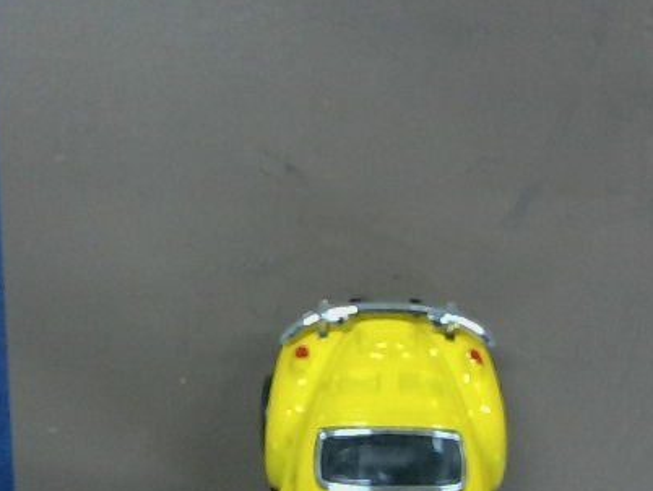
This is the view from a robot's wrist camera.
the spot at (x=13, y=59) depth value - 15.7 cm
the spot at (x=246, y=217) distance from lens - 15.9 cm
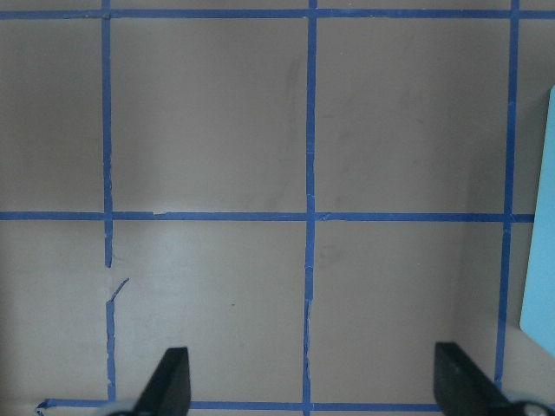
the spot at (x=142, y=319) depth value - 49.8 cm
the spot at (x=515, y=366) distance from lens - 49.8 cm
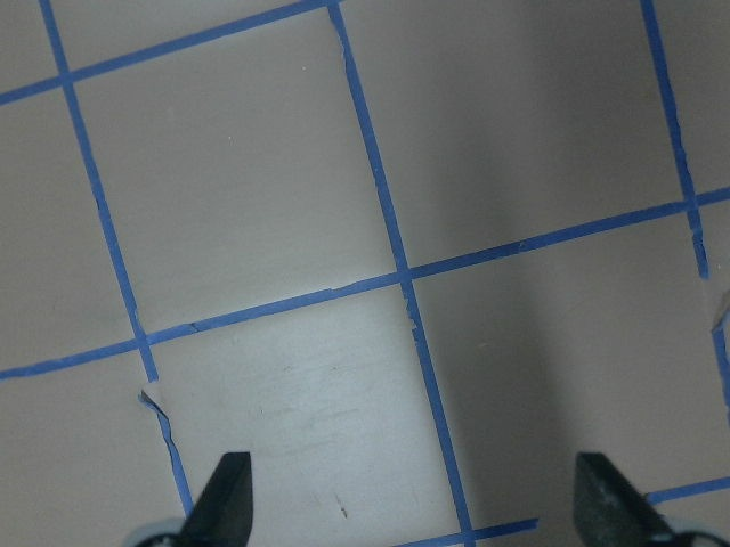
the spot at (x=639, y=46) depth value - 42.6 cm
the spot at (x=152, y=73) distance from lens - 44.8 cm
